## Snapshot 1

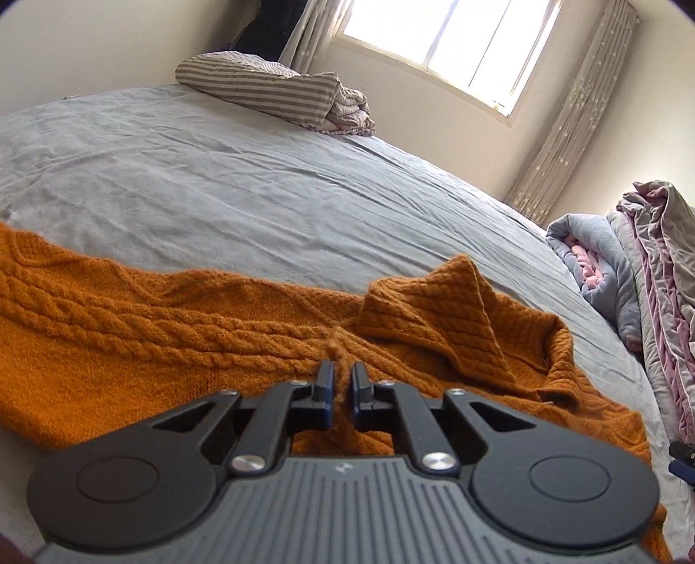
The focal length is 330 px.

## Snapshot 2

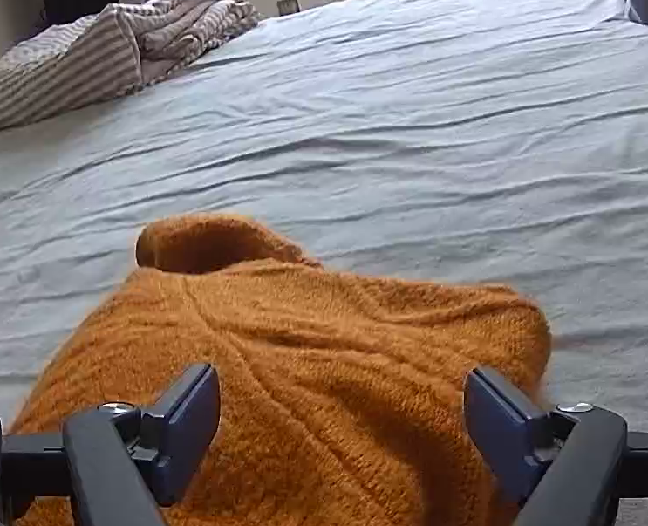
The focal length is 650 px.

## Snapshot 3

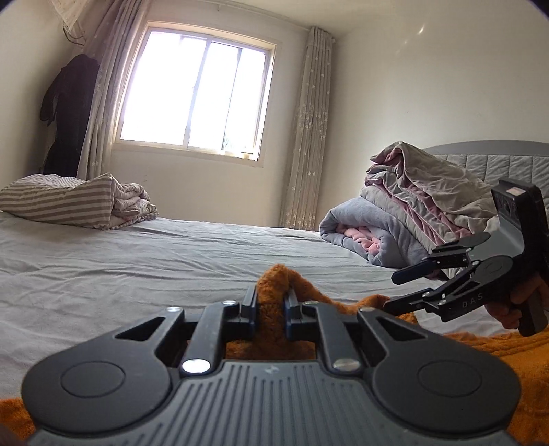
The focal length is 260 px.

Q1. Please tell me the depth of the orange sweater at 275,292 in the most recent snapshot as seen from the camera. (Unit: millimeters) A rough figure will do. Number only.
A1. 121

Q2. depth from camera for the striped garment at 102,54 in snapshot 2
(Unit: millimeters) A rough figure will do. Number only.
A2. 1147

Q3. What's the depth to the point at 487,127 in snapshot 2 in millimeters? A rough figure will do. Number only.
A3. 599

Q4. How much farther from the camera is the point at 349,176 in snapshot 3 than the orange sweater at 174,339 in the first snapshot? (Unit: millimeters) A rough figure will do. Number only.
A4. 1883

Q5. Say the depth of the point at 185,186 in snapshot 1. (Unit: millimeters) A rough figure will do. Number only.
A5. 320

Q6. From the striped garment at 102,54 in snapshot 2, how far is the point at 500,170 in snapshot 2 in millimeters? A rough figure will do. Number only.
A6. 909

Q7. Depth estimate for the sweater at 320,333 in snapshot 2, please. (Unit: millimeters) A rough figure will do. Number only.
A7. 246

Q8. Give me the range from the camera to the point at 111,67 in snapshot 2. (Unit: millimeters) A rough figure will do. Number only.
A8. 1159

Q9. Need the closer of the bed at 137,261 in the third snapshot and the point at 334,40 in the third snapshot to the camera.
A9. bed at 137,261 in the third snapshot

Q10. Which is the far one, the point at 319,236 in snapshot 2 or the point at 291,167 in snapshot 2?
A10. point at 291,167 in snapshot 2

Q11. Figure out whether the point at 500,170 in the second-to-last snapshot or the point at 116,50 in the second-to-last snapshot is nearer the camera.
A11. point at 500,170 in the second-to-last snapshot

